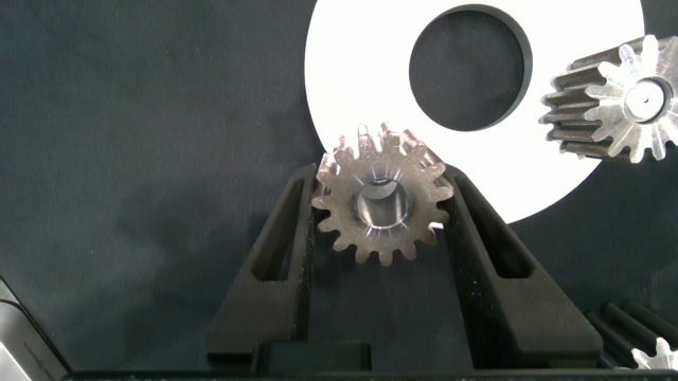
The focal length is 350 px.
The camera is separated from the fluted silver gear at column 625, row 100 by 11.2 centimetres.
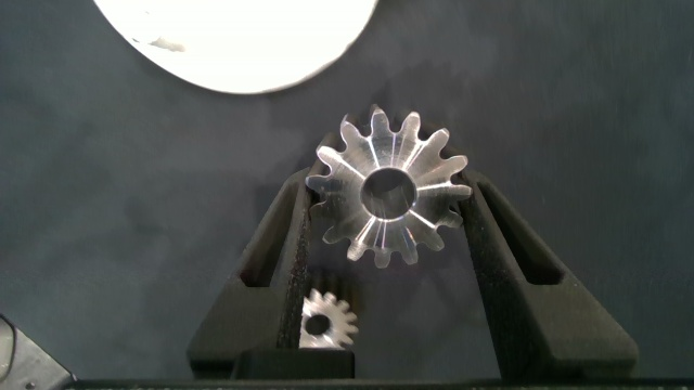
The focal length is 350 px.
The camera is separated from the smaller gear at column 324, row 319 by 19.6 centimetres.
